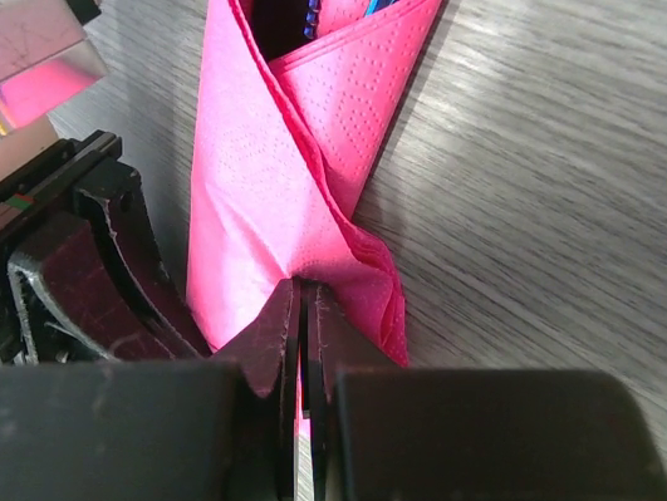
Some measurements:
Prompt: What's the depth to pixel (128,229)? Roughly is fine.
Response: Along the camera's viewing axis, pixel (128,229) is 0.16 metres out.

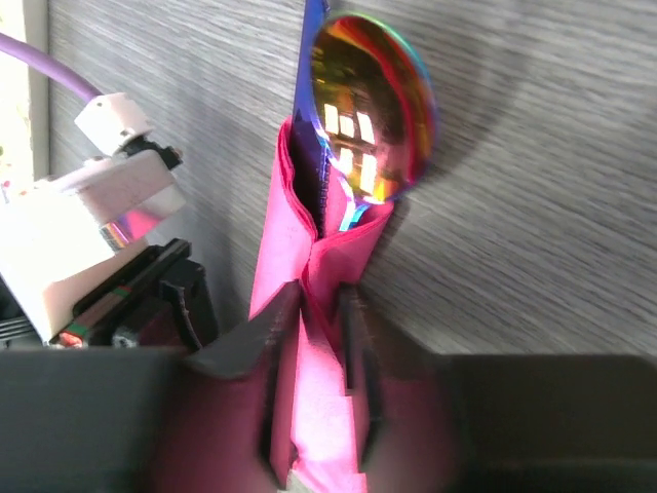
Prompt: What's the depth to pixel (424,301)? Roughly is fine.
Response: Along the camera's viewing axis, pixel (424,301) is 0.13 metres out.

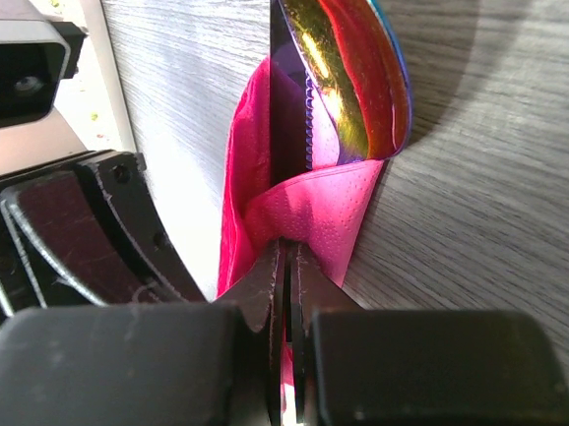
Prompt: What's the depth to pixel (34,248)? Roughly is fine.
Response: Along the camera's viewing axis, pixel (34,248) is 0.14 metres out.

